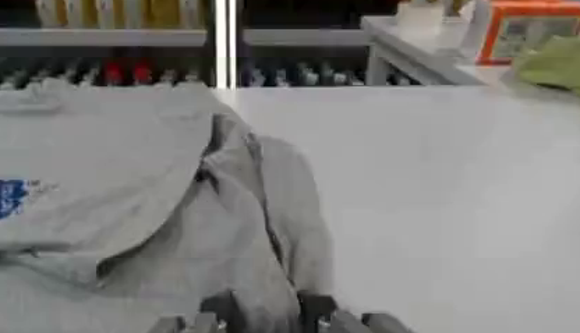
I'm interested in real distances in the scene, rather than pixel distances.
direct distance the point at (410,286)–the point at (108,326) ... 16 cm
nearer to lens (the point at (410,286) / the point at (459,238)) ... the point at (410,286)
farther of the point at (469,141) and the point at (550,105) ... the point at (550,105)
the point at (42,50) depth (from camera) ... 139 cm
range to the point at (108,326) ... 20 cm
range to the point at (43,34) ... 117 cm
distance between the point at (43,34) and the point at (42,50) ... 25 cm
